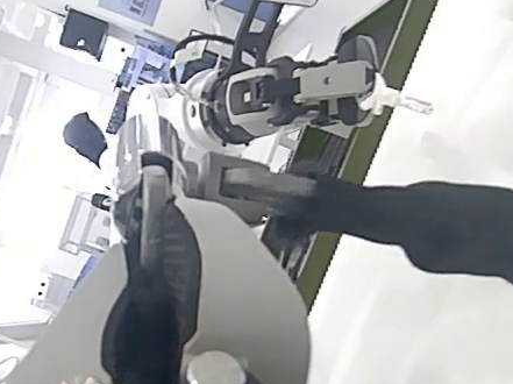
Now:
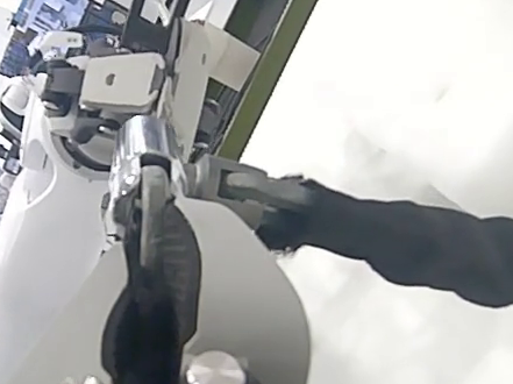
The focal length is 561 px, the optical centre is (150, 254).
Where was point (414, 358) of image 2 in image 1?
out of view
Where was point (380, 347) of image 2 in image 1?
out of view
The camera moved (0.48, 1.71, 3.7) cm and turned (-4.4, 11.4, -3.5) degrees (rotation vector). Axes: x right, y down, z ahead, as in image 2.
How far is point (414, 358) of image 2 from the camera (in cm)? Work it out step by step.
Match in image 1: out of view, so can't triangulate
Depth ≈ 34.5 cm
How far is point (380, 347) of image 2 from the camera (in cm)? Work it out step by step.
Match in image 1: out of view, so can't triangulate
Depth ≈ 37.4 cm
